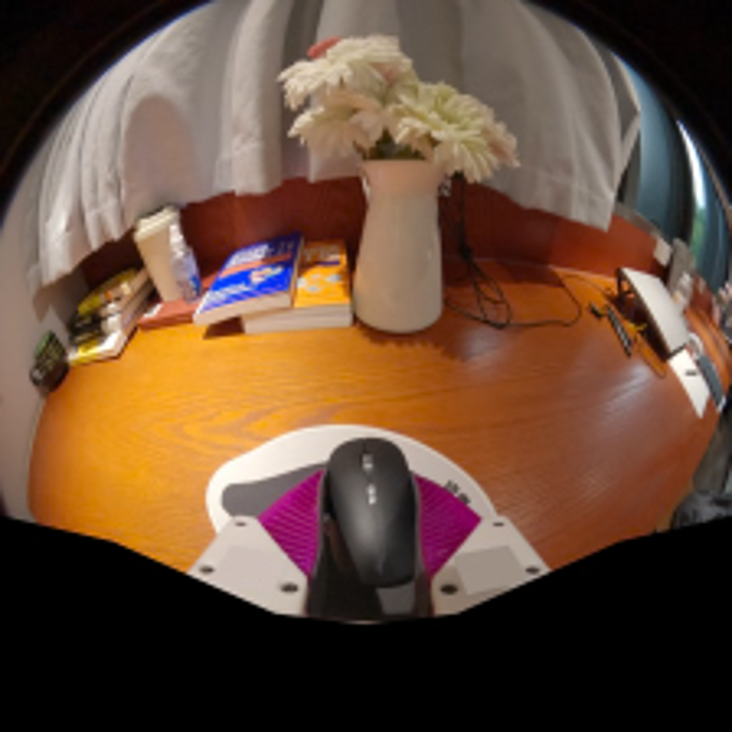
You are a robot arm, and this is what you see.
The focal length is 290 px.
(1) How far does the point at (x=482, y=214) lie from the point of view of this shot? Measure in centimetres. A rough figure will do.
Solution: 48 centimetres
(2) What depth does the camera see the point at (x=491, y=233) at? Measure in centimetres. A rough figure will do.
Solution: 51 centimetres
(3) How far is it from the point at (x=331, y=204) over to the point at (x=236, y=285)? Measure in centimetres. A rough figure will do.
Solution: 23 centimetres
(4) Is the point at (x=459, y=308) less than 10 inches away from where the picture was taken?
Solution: No
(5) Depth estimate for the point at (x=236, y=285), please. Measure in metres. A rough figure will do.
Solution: 0.37 metres
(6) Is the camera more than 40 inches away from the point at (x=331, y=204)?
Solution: No
